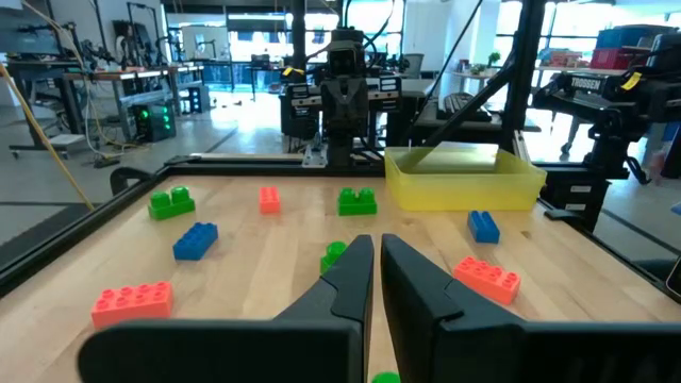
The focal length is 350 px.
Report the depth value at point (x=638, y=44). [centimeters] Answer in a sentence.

The depth of point (x=638, y=44) is 319.3 centimeters.

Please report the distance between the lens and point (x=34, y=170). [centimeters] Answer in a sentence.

The range from the camera to point (x=34, y=170) is 325.8 centimeters.

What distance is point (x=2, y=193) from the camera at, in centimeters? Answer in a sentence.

Relative to the camera, point (x=2, y=193) sits at a depth of 274.5 centimeters.

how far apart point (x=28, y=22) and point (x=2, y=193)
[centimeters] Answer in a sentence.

The distance of point (x=28, y=22) from point (x=2, y=193) is about 211.6 centimeters.

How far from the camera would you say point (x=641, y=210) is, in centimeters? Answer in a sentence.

Seen from the camera, point (x=641, y=210) lies at a depth of 257.0 centimeters.

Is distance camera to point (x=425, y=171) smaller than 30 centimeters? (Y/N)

N

